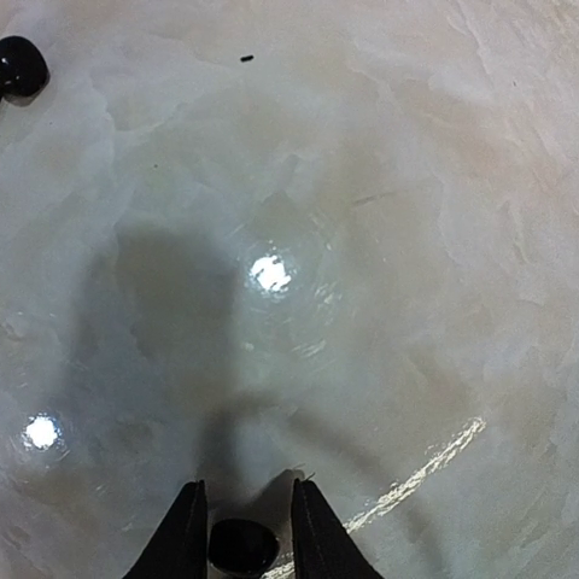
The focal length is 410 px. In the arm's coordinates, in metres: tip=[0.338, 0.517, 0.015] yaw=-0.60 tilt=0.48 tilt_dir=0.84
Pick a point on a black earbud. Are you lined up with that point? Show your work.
Black earbud: at (18, 72)
Going straight down, the gripper lands at: (248, 494)
Gap right in the picture ≈ -0.059 m
Gap up in the picture ≈ 0.110 m
Picture right, in the arm's axes = (cos(yaw), sin(yaw)) = (cos(-0.60), sin(-0.60)) = (0.825, -0.565)
Picture up, in the arm's axes = (-sin(yaw), cos(yaw)) = (0.565, 0.825)
Move = gap right * picture right + gap up * picture up = -0.059 * (0.825, -0.565) + 0.110 * (0.565, 0.825) = (0.013, 0.124) m
New position = tip + move = (0.338, 0.517) + (0.013, 0.124) = (0.351, 0.641) m
Length of the move = sqrt(0.013^2 + 0.124^2) = 0.125 m
Lined up (within 0.02 m)? 0.125 >= 0.02, so no
